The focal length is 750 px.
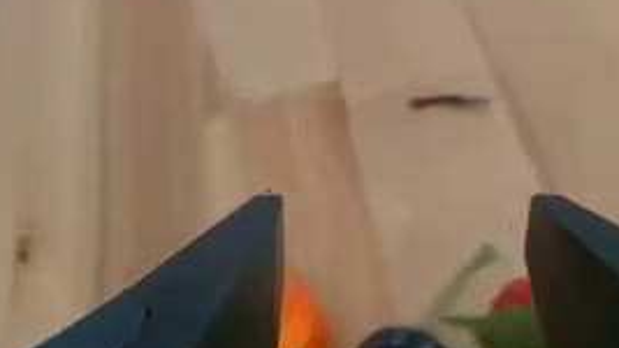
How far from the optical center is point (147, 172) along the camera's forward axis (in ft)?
0.754

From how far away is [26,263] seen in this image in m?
0.224

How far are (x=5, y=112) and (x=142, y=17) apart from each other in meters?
0.057

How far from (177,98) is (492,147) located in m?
0.103

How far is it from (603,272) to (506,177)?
0.377ft

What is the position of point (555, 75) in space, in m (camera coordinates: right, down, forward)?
(0.069, -0.028, 0.207)

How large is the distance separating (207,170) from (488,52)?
0.090m

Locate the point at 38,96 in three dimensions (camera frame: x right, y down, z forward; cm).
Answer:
(-9.3, -2.7, 26.2)

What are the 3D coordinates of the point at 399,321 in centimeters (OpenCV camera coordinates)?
(2.2, 3.5, 18.2)

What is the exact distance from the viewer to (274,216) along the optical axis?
99 millimetres

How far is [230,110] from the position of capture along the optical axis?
0.234m

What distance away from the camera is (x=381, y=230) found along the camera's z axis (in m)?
0.197

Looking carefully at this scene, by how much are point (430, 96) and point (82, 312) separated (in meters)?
0.113

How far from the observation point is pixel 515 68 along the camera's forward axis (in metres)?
0.212

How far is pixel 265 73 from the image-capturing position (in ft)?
0.782

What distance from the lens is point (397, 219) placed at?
197 mm

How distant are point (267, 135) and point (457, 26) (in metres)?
0.067

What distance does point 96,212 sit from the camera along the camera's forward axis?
0.744ft
